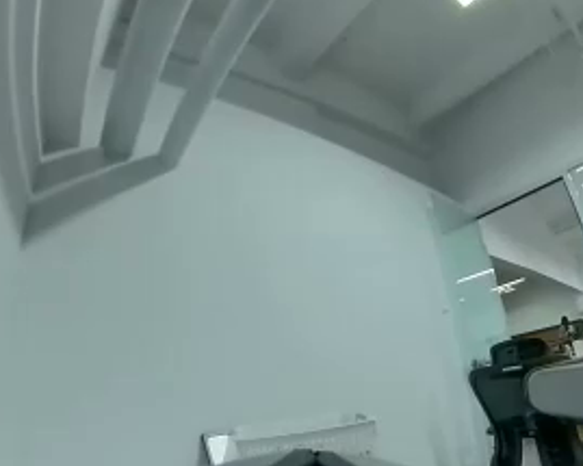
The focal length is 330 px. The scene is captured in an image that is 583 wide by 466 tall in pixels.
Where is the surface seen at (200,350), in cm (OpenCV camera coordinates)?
(-34.0, 42.0, 112.7)

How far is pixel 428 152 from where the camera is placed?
3.377m

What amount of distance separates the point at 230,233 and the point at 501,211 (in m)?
2.873

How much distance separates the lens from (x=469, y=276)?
249.7cm

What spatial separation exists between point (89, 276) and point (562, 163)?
3405 millimetres

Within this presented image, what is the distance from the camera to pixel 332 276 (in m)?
1.642

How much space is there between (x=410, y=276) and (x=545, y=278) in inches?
73.29

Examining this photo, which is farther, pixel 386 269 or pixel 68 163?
pixel 386 269

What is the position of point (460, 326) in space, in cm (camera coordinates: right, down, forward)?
(124.3, 65.2, 214.3)

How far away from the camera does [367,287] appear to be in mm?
1756

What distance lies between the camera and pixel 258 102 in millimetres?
2167

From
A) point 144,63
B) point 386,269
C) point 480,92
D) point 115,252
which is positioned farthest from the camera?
point 480,92

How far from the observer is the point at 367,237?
6.365ft

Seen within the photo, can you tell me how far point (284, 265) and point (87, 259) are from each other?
82.3 centimetres

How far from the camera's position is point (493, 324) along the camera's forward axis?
2.424 m

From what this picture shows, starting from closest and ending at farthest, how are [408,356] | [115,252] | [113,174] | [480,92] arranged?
1. [115,252]
2. [113,174]
3. [408,356]
4. [480,92]

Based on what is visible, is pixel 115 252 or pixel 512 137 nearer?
pixel 115 252

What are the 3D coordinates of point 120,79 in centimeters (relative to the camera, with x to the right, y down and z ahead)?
(-54.5, -50.9, 98.4)

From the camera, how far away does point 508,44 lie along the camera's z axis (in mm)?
2525

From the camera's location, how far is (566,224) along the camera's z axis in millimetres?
2482

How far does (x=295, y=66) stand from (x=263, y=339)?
212.6cm

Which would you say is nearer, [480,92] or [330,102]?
[330,102]

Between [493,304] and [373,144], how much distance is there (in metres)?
1.769
